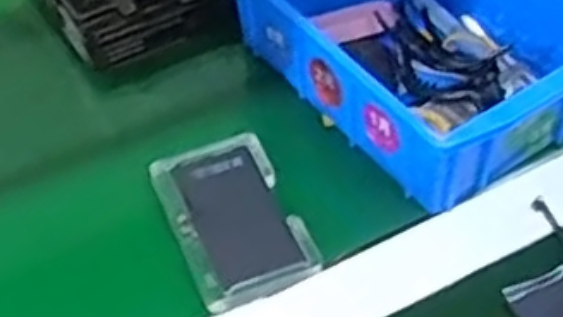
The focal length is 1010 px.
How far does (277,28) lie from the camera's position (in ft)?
1.893

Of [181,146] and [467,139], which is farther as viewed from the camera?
[181,146]

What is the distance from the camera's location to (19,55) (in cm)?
61.7

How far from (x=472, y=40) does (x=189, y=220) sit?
0.209 metres

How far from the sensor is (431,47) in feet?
1.952

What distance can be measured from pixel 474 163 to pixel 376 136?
56mm

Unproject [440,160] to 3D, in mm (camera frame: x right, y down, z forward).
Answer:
(77, 1, 490)

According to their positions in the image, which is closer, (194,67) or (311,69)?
(311,69)

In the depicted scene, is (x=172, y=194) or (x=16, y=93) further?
(x=16, y=93)

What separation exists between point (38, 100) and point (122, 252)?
0.103 metres

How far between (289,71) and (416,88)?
0.074m

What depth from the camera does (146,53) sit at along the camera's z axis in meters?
0.628

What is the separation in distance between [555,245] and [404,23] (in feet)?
0.552

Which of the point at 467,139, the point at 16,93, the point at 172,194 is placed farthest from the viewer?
the point at 16,93

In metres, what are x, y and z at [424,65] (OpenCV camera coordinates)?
(0.084, -0.054, 0.588)

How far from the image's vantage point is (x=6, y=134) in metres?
0.605

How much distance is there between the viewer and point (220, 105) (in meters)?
0.623

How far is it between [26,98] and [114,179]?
70 mm

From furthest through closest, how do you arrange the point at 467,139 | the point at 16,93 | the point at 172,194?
the point at 16,93 > the point at 172,194 > the point at 467,139

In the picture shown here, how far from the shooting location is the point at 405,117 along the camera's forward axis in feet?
1.621

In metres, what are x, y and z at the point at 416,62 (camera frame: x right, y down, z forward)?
(0.079, -0.056, 0.591)

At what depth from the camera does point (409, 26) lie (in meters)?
0.599

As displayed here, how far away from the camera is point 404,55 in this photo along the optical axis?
1.946 feet
